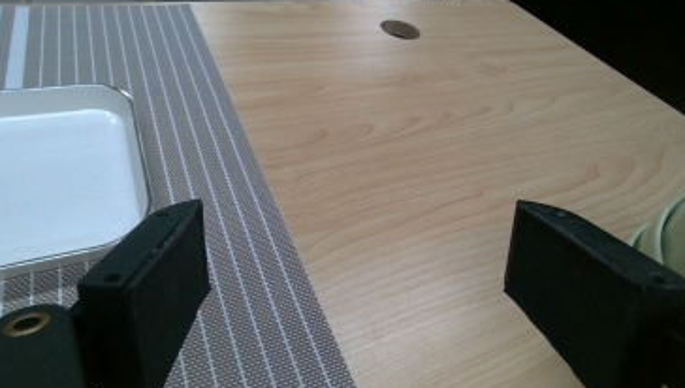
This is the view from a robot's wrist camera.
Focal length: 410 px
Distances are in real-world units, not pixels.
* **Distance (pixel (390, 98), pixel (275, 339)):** 0.255 m.
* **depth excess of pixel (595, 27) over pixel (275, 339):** 0.930 m.
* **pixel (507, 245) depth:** 0.288 m.
